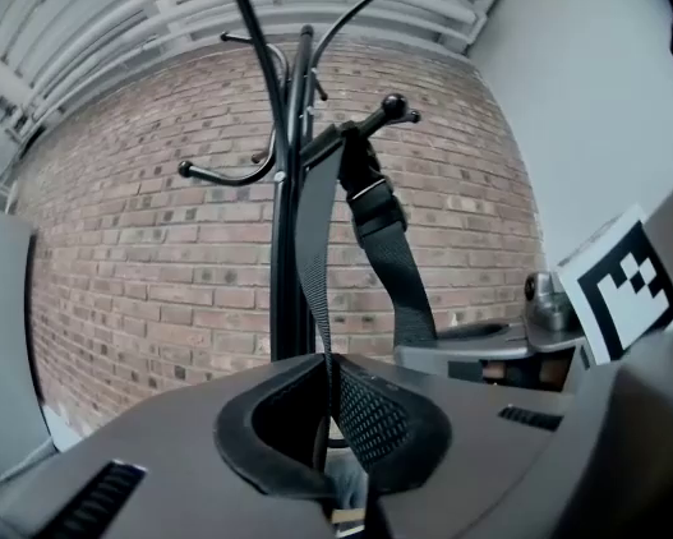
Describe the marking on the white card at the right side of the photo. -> black and white blocky square pattern
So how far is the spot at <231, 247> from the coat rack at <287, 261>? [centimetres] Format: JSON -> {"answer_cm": 38.9}
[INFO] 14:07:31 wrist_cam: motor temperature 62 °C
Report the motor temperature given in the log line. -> The motor temperature is 62 °C.
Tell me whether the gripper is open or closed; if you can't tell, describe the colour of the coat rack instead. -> can't tell; the coat rack is black
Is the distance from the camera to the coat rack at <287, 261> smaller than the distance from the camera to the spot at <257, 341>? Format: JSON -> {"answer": true}
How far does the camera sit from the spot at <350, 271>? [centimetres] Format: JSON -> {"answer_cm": 49.6}
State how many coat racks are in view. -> There is one coat rack.
